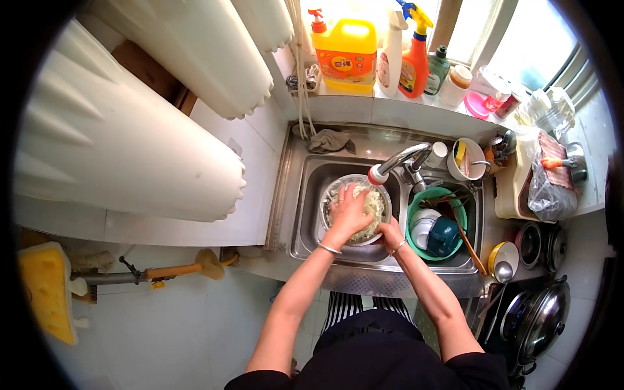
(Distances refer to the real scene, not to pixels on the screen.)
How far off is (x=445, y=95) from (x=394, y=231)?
0.43 m

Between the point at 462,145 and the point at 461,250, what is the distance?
15.93 inches

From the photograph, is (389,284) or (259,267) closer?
(389,284)

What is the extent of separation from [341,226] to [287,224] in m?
0.29

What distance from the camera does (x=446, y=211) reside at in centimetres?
67.7

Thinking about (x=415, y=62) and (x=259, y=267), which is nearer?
(x=415, y=62)

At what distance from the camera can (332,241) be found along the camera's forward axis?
41.1 centimetres

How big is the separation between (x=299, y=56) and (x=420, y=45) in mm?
287

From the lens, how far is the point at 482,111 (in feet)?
1.34

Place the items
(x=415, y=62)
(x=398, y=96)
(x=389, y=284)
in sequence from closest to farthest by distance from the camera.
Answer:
(x=415, y=62), (x=398, y=96), (x=389, y=284)

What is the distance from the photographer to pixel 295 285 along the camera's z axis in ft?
1.18

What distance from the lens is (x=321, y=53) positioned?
0.38 metres

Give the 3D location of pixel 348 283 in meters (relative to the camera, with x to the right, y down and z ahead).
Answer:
(0.098, 0.268, 0.594)

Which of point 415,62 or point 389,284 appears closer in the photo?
point 415,62

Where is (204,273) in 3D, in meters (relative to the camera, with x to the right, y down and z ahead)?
(-0.282, 0.182, 0.415)

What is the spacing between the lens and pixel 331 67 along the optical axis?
1.379 ft

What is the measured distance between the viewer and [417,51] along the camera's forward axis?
31.5 centimetres

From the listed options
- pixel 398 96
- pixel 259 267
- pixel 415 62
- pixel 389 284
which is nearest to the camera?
pixel 415 62

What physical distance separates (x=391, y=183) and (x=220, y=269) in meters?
0.62

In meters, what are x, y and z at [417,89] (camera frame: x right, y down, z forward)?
(0.266, -0.294, 0.426)

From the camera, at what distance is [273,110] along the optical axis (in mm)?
560

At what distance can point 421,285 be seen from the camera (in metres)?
0.38

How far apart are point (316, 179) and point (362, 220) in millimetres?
328
